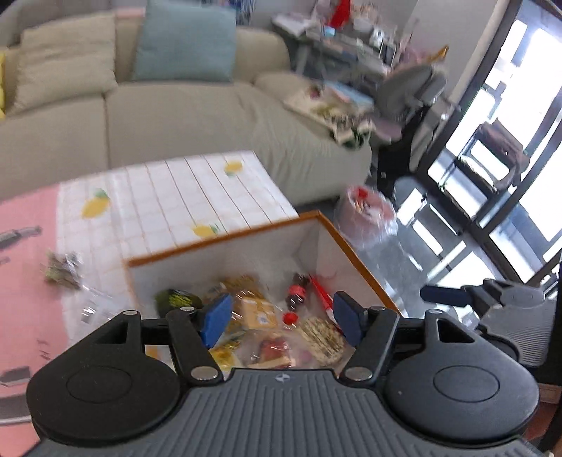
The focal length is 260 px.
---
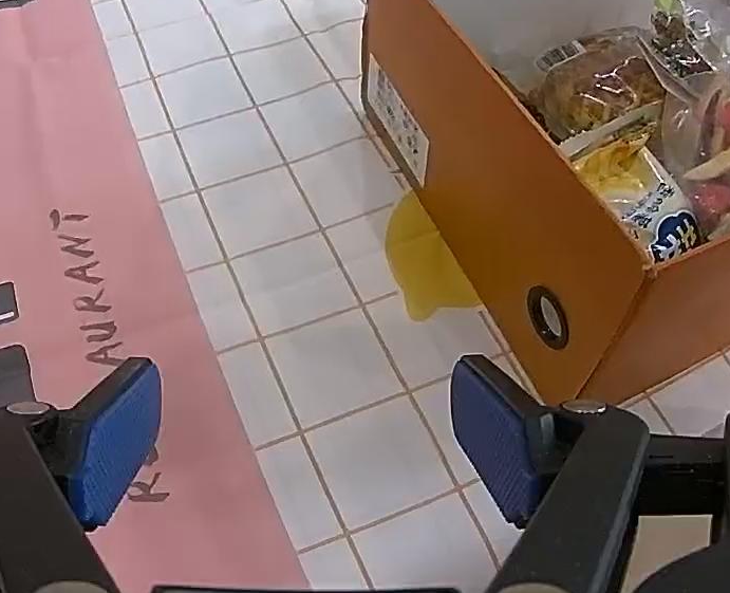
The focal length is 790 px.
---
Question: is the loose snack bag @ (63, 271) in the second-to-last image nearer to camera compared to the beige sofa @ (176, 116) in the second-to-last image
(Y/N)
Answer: Y

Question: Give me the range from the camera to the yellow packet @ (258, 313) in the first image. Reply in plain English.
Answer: Approximately 30.7 cm.

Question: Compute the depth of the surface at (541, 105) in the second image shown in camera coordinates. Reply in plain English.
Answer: I'd estimate 43.3 cm.

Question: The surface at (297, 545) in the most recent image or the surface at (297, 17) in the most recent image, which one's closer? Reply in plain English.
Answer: The surface at (297, 545) in the most recent image is closest.

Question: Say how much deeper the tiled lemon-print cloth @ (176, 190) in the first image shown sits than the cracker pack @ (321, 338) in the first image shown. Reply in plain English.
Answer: 14.6 cm behind.

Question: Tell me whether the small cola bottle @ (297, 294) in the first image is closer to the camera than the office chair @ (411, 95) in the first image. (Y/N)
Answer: Y

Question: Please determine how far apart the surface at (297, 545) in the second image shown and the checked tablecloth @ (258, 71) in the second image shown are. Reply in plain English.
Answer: It comes to 28.2 cm.

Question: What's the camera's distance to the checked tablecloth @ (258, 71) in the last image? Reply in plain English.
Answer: It's about 45.6 cm away.

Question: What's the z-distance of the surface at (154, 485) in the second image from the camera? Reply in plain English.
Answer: 31.3 cm or so.

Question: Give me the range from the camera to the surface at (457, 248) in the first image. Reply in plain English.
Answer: I'd say 182.0 cm.

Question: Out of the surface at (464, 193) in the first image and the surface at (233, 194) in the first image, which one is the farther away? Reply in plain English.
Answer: The surface at (464, 193) in the first image, by depth.

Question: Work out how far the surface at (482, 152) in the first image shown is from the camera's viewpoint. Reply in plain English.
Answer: Somewhere near 147.9 cm.

